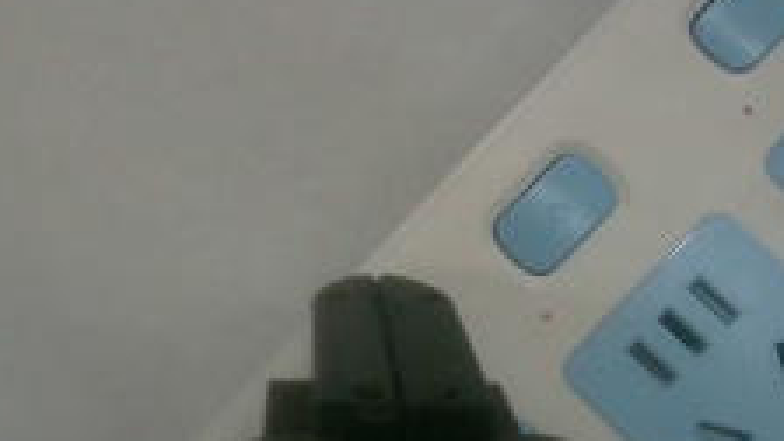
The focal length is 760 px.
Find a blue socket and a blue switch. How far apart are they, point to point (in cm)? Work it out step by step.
Blue socket: pixel (726, 369), depth: about 11.0 cm
Blue switch: pixel (558, 211), depth: about 11.3 cm
Difference in the image plane: about 3.3 cm
Depth difference = 11.3 - 11.0 = 0.3 cm
Straight-line distance = sqrt(difference in the image plane^2 + depth difference^2) = sqrt(3.3^2 + 0.3^2) = 3.3 cm
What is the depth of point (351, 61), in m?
0.147
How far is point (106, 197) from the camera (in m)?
0.150
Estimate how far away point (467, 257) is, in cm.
11.5
